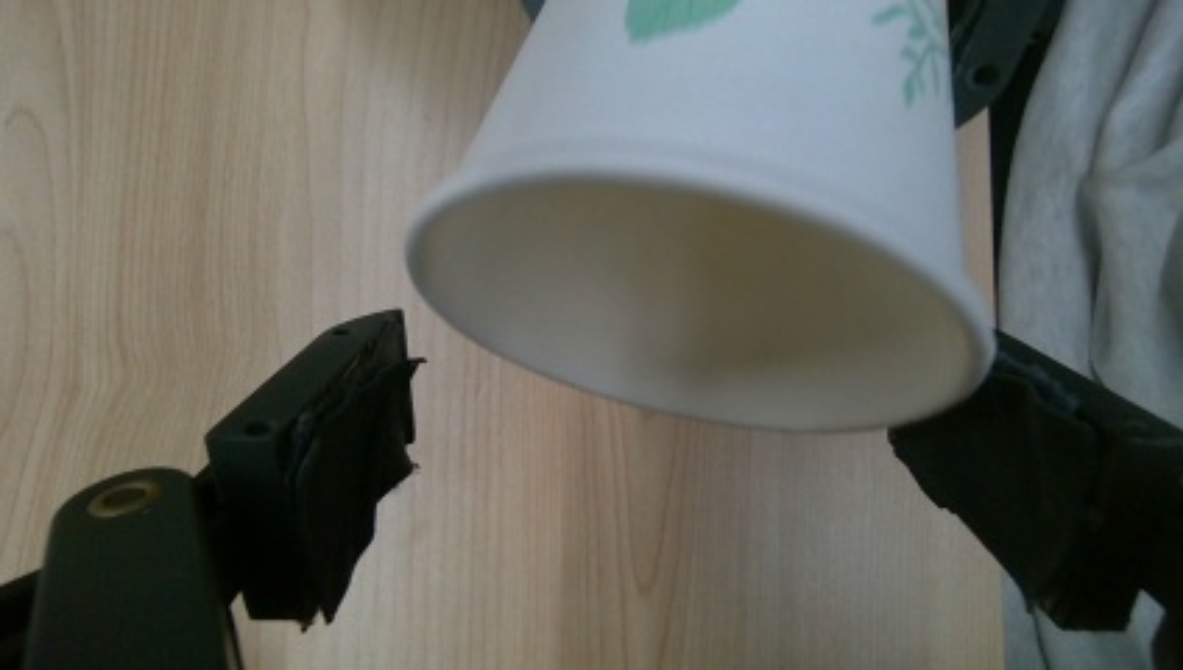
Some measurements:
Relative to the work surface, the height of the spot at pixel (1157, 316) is 1.9 cm.
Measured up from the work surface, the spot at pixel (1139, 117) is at 2.0 cm.
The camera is 20.8 cm above the work surface.
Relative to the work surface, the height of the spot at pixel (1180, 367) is 1.8 cm.
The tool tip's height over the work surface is 9.8 cm.
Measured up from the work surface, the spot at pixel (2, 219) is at 0.0 cm.
